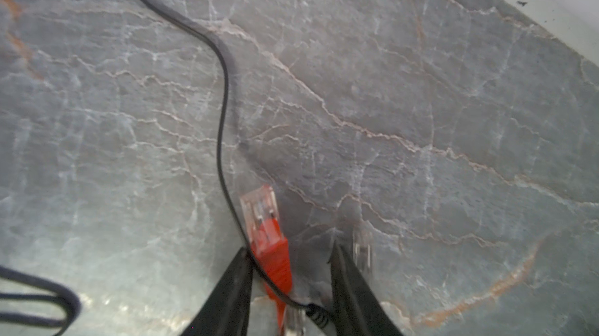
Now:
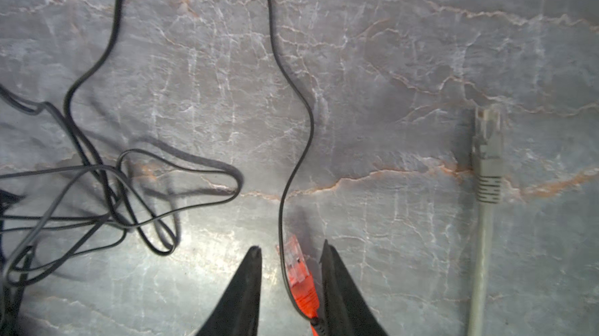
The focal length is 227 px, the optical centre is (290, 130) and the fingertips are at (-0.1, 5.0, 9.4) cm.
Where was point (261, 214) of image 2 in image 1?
out of view
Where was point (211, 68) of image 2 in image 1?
[50, 149]
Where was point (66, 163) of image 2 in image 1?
out of view
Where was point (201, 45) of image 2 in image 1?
[40, 117]
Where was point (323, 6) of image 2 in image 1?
[215, 98]
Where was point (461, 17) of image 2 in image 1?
[362, 135]
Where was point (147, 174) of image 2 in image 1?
out of view
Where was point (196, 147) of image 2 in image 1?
[6, 256]
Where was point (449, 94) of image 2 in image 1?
[346, 213]
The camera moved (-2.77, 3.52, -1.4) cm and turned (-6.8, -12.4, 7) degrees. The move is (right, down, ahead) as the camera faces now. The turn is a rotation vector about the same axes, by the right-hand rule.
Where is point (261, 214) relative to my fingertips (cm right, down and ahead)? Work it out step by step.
In image 1: out of view, so can't triangulate
Depth ≈ 12.7 cm
Right of the camera ≈ -1.7 cm
Down from the camera ≈ 4.5 cm
From the fingertips = (right, down, depth) - fingertips = (-1.7, 4.5, 12.7) - (-0.1, 5.0, 9.4) = (-1.6, -0.5, 3.3) cm
Between the fingers? no
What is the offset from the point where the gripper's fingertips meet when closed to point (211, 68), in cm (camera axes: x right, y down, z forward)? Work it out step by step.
In image 1: (50, 149)
Lens distortion: small
Corrected for the turn = (50, 149) rotated by (6.8, 12.4, -7) degrees = (139, 142)
Disparity in y = 142 - 68 = 74 px
Pixels from centre = 142 - 130 = 12 px
Depth = (focal length · move down - pixels from centre · move ahead) / disparity = (227 · 3.52 - 12 · (-1.4)) / 74 = (799.04 - (-16.8)) / 74 = 815.84 / 74 = 11.0 cm
Right of the camera ≈ -3.9 cm
Down from the camera ≈ -2.8 cm
From the fingertips = (right, down, depth) - fingertips = (-3.9, -2.8, 11.0) - (-0.1, 5.0, 9.4) = (-3.8, -7.8, 1.6) cm
Between the fingers? no
